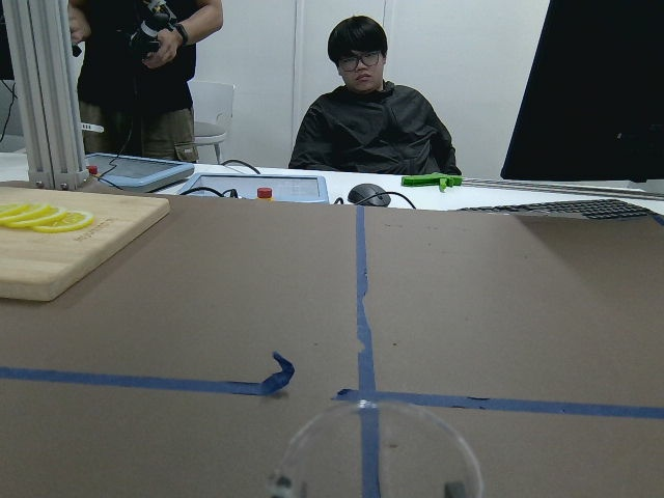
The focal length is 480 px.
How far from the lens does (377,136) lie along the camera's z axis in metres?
1.630

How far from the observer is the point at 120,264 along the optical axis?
0.435m

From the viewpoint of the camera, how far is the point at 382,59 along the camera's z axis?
1666 mm

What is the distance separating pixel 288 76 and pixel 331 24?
318 mm

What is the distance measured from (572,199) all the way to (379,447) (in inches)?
42.59

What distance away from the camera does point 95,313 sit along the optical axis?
35.4cm

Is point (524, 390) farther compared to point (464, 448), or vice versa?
point (524, 390)

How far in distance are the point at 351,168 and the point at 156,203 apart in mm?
1116

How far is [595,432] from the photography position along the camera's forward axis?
0.868ft

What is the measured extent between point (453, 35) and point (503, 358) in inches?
92.05

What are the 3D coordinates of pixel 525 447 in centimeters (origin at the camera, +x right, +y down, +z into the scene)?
(10.1, 10.5, 25.1)

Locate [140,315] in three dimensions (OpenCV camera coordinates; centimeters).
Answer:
(-14.2, 5.1, 35.4)

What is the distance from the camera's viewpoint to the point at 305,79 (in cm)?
240.7

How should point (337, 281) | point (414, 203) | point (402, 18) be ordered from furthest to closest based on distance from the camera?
point (402, 18) > point (414, 203) > point (337, 281)

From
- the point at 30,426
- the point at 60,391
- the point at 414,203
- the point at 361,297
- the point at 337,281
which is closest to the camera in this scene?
the point at 30,426

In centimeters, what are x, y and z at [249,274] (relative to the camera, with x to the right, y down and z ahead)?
(-7.6, 2.4, 43.2)

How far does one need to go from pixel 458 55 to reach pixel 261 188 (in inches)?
72.16

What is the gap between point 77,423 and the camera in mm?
249

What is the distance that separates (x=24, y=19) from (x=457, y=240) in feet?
1.846

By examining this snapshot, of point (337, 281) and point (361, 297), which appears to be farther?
point (337, 281)

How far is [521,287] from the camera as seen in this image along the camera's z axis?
1.427ft

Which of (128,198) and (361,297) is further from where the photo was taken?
(128,198)

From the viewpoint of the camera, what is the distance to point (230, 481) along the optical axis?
221 mm
